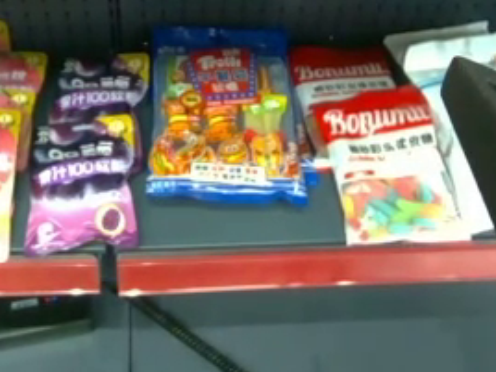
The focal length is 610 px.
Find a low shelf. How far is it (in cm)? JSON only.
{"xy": [319, 263], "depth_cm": 58.7}
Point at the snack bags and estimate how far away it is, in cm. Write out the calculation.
Location: (213, 111)
Endpoints: (153, 113), (294, 118)
Apparent size = √((294 - 153)² + (118 - 113)²) = 141 px
Real size ≈ 15.1 cm
Depth = focal length × real size / apparent size = 610 × 15.1 / 141 = 65.3 cm
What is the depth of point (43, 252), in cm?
56.8
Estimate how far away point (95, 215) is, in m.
0.588
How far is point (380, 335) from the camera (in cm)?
92.6
